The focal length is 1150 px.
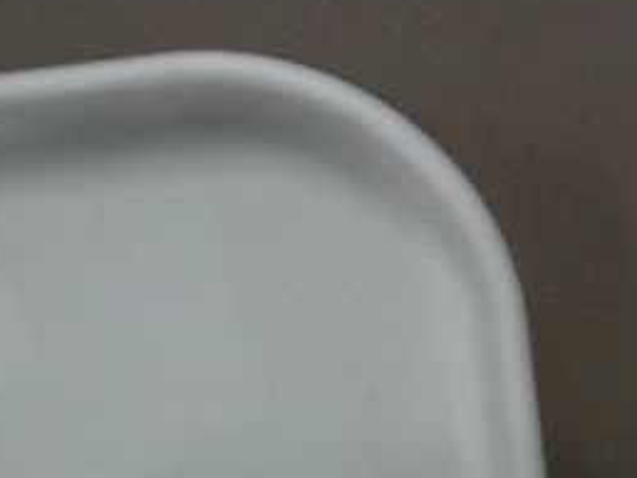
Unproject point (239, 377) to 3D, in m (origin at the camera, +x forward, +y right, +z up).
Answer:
(0.141, -0.009, -0.017)

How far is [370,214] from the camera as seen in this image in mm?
137

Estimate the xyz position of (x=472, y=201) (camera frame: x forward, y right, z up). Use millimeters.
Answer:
(135, 18, 4)

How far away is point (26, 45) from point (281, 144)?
0.032 m

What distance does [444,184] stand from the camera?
135mm

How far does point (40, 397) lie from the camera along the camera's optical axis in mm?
143

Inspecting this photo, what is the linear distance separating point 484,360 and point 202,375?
0.034 metres

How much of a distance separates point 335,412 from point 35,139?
1.89 inches

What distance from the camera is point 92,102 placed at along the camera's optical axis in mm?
137

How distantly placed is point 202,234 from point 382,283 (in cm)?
2.2

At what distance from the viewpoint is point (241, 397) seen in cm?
14.2

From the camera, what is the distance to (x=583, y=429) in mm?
141

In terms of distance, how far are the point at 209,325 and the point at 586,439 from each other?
0.159 ft

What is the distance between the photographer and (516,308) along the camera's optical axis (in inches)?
5.38

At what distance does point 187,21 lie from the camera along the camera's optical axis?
13.5 centimetres

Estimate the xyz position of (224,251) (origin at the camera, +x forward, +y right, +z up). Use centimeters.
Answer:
(13.9, -1.1, -0.1)

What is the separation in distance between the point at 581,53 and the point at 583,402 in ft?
0.142

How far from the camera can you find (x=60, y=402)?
0.470 ft
